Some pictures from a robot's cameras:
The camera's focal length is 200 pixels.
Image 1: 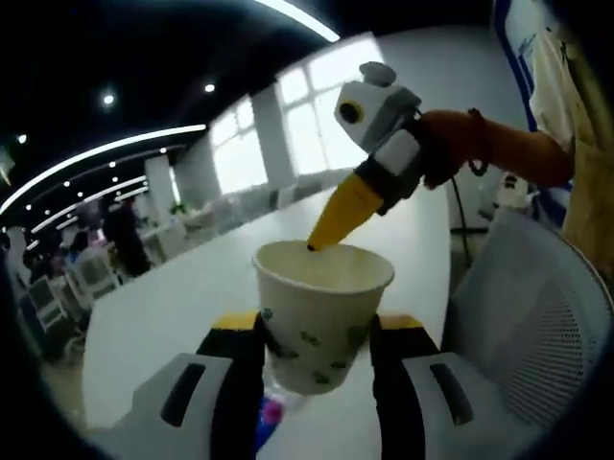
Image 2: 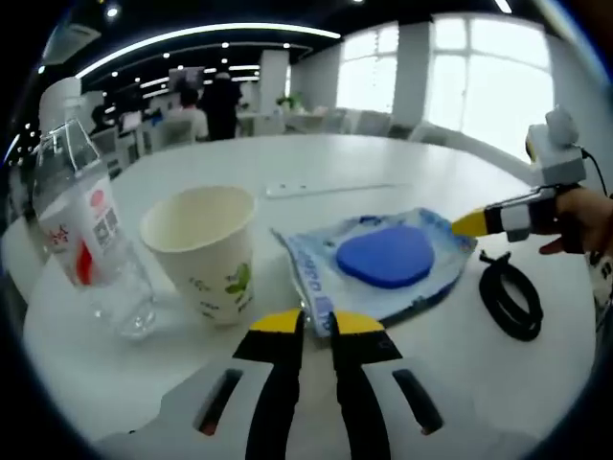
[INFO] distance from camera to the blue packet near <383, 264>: 0.6 ft
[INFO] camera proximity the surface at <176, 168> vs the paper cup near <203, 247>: The paper cup near <203, 247>
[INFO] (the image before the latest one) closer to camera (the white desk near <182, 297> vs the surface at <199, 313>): The surface at <199, 313>
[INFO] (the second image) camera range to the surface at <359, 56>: 9.4 ft
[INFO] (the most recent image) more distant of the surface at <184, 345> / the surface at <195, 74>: The surface at <195, 74>
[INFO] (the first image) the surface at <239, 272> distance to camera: 2.0 ft
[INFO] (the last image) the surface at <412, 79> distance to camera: 6.9 ft
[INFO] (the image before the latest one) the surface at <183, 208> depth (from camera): 9.7 ft
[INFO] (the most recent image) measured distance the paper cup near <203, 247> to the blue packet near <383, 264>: 0.5 ft
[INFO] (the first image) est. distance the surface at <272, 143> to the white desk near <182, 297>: 10.2 ft
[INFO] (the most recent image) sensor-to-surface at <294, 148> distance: 2.0 ft
